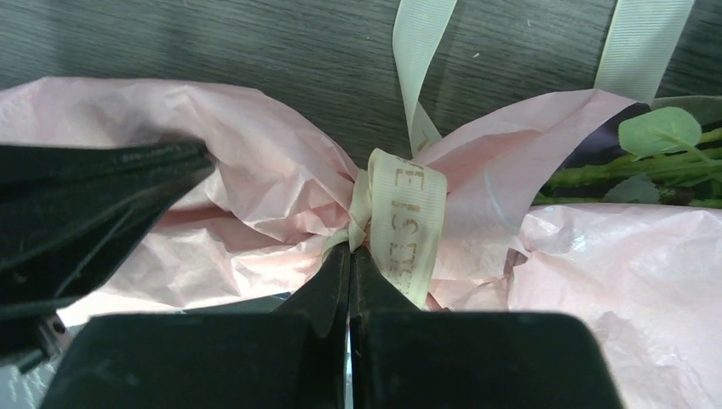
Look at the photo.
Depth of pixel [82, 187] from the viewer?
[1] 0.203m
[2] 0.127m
[2]

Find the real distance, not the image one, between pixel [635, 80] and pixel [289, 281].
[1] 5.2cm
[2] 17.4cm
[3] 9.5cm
[2]

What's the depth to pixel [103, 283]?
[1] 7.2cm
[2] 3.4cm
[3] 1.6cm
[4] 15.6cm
[4]

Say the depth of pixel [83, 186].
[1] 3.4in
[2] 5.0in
[2]

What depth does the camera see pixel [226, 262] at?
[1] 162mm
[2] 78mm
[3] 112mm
[1]

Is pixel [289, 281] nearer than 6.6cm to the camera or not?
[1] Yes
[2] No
[2]

